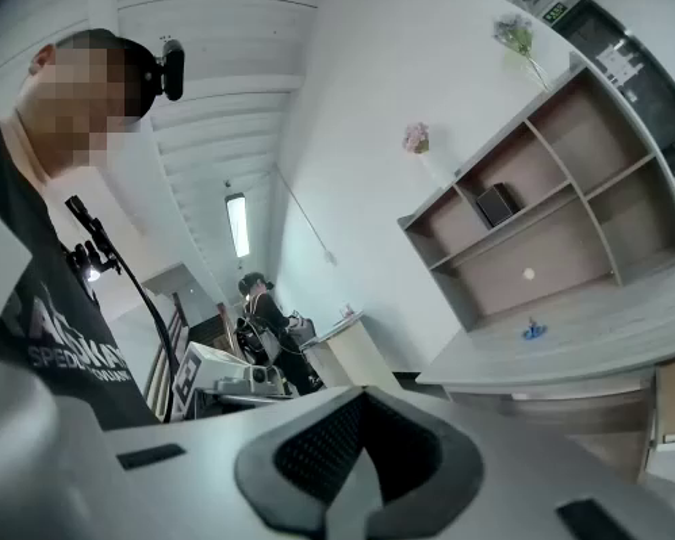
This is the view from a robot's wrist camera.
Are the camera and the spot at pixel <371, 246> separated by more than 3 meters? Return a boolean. false
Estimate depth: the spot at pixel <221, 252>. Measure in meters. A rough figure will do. approx. 3.1 meters
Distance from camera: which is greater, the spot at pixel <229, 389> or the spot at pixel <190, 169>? the spot at pixel <190, 169>
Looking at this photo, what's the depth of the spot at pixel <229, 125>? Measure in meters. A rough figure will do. approx. 1.4 meters
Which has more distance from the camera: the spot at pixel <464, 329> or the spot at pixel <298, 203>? the spot at pixel <298, 203>
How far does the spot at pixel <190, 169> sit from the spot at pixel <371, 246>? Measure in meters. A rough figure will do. approx. 1.8 meters
